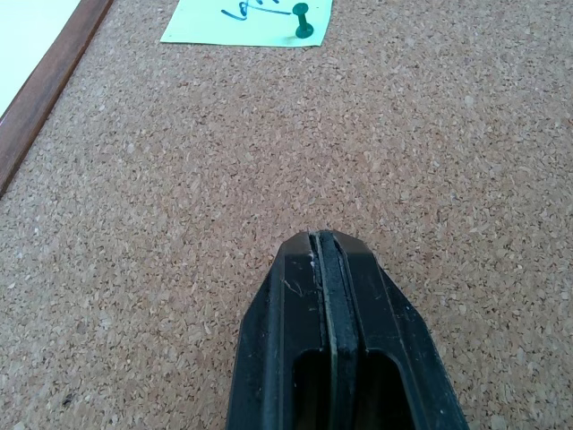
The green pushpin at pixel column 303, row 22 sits 151 mm from the camera.
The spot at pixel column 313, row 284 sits 70 mm from the camera.
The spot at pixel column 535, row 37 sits 134 mm from the camera.
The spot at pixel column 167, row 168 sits 127 mm from the camera.
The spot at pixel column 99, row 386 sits 95 mm from the camera.
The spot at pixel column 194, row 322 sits 100 mm from the camera.
